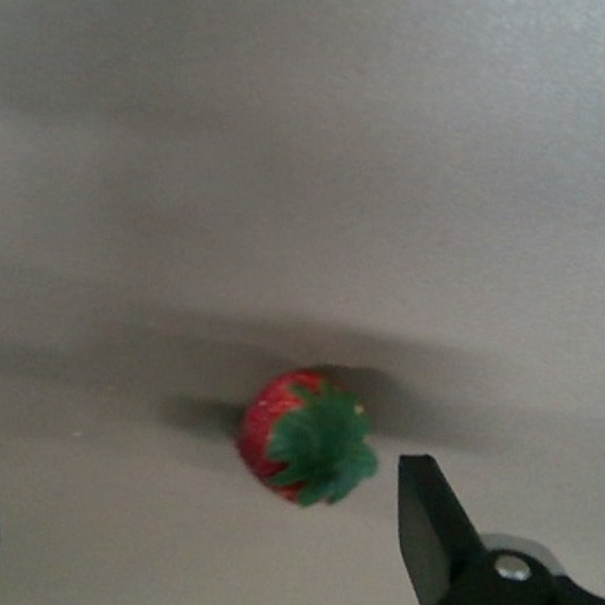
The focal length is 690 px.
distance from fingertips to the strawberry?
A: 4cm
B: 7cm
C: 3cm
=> C
